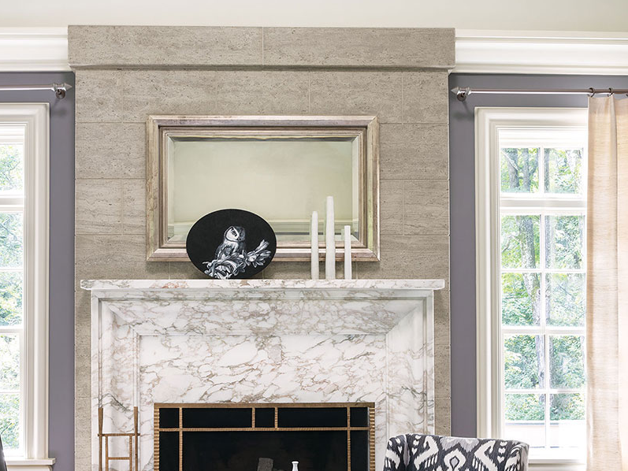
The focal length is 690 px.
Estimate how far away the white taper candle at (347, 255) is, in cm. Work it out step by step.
Edge pixels: (347, 224), (348, 279)
Physical size ~ 28.1 cm
Apparent size = sqrt((348 - 347)**2 + (279 - 224)**2) = 55 px
Depth = focal length * physical size / apparent size = 690 * 28.1 / 55 = 352.5 cm
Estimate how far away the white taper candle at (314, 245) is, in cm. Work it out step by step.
Edge pixels: (314, 211), (314, 279)
Physical size ~ 34.6 cm
Apparent size = 279 - 211 = 68 px
Depth = focal length * physical size / apparent size = 690 * 34.6 / 68 = 351.1 cm
